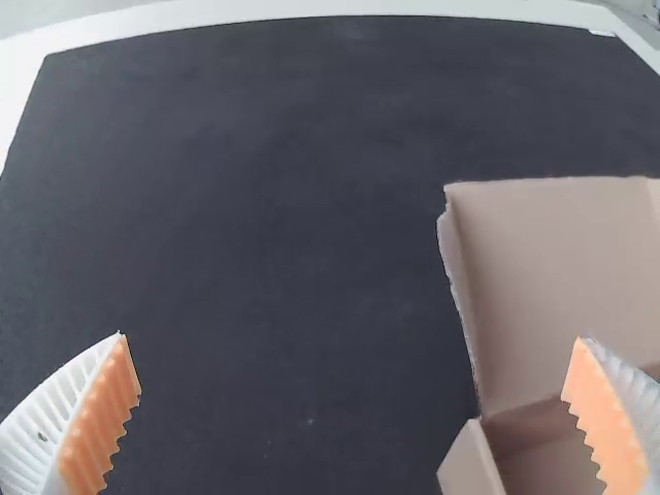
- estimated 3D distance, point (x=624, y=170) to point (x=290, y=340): 454 mm
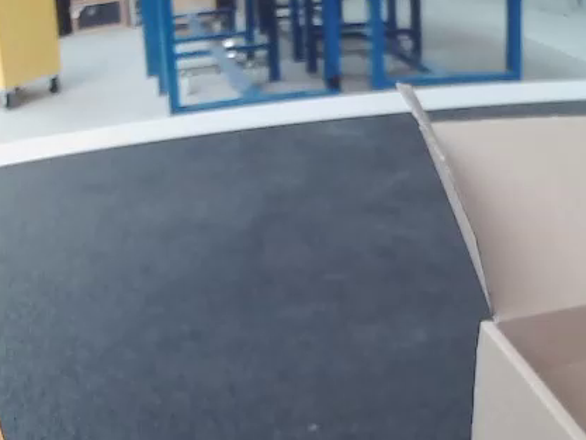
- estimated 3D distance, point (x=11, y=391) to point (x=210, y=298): 171 mm
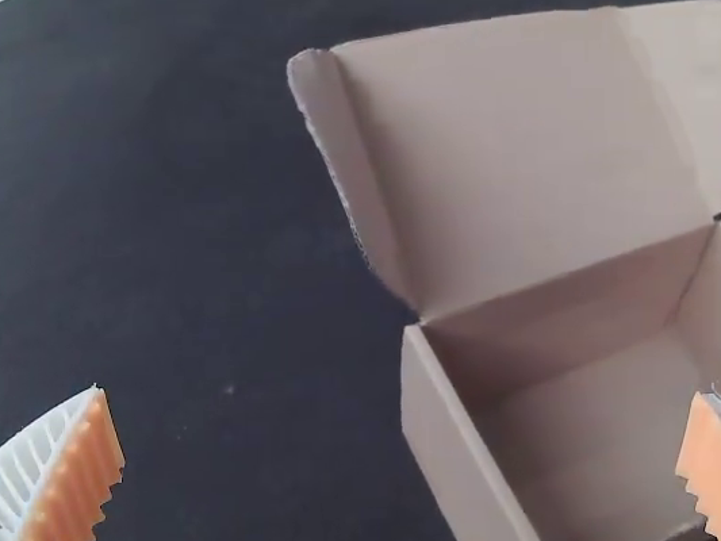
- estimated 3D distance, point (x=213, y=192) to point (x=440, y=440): 259 mm
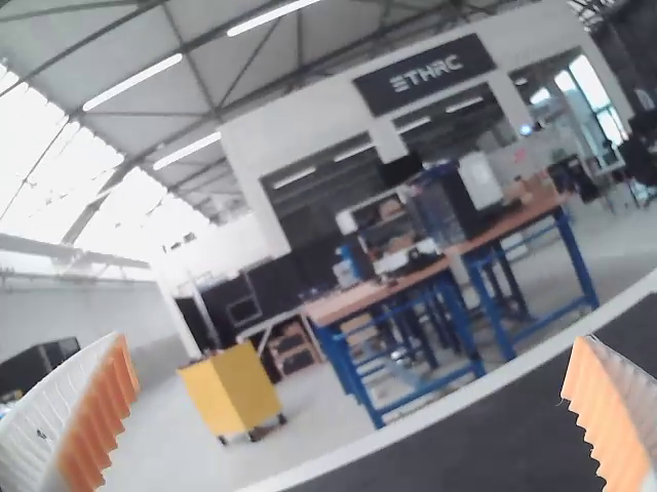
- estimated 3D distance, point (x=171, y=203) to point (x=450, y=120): 4084 mm
